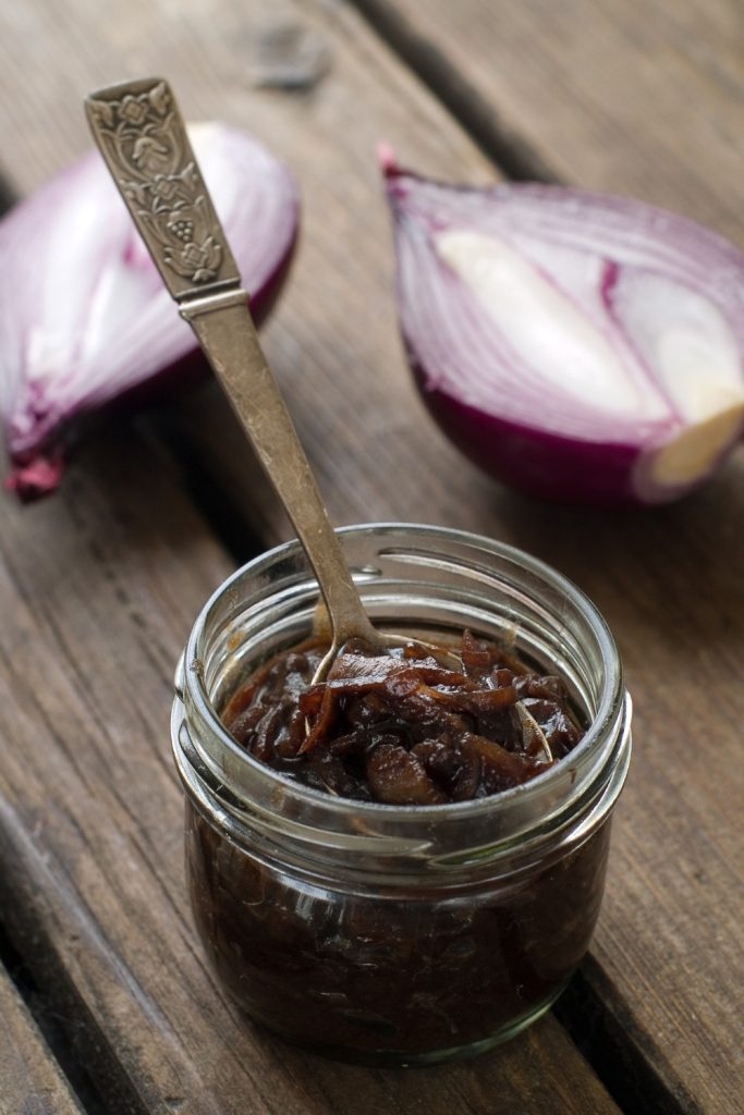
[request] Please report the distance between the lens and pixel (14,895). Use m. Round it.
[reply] 0.40
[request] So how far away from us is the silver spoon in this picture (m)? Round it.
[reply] 0.37
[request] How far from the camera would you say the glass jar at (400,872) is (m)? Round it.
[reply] 0.33
